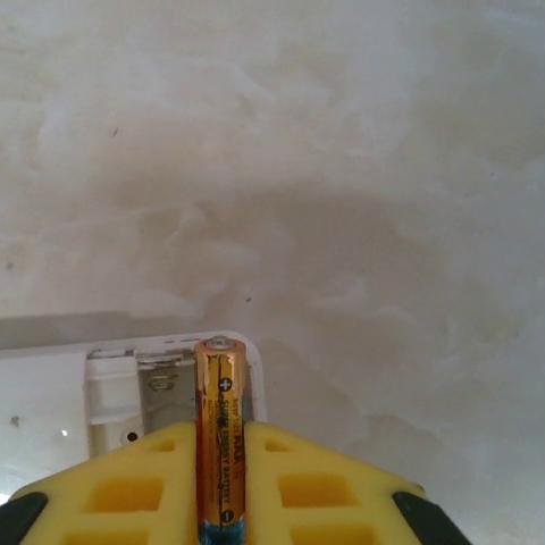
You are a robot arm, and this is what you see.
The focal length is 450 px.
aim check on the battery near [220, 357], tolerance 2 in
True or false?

true

